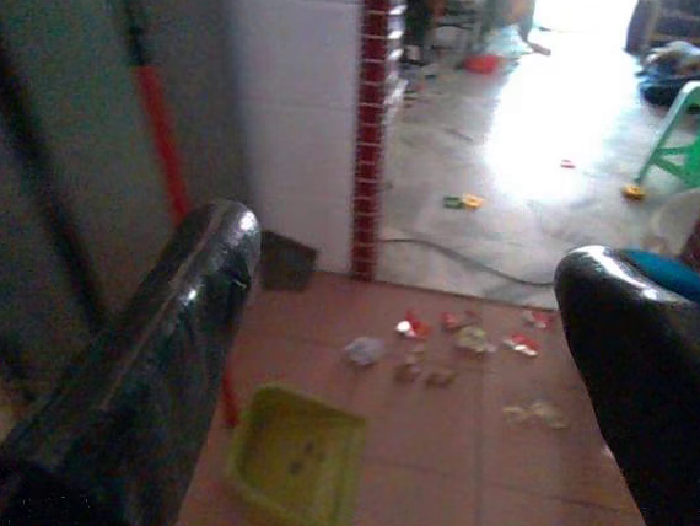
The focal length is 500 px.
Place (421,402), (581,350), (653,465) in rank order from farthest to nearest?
(421,402) → (581,350) → (653,465)

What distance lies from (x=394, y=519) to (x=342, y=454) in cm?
14.8

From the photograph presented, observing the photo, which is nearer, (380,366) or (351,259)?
(380,366)

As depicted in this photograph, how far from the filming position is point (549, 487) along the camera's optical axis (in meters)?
0.919

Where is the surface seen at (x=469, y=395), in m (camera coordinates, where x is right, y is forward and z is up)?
(0.259, 1.082, -0.285)

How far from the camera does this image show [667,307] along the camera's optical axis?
0.236ft

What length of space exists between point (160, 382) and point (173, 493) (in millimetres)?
17

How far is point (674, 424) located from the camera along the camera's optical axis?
6.5cm

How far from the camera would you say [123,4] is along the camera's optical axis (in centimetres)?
51.1

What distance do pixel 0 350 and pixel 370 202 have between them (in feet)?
2.657

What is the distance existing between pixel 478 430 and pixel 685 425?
40.19 inches

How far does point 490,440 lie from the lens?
992mm

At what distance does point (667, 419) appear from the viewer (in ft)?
0.217

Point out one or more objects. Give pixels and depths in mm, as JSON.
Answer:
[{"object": "yellow-green dustpan", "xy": [297, 462], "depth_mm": 941}, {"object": "brick door post", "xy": [377, 103], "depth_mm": 1116}]

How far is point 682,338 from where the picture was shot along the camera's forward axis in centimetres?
6.7

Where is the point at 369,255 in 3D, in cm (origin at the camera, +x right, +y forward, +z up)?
(5.1, 134.9, 2.2)

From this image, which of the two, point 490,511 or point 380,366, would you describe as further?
point 380,366

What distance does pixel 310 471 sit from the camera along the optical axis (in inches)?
36.60
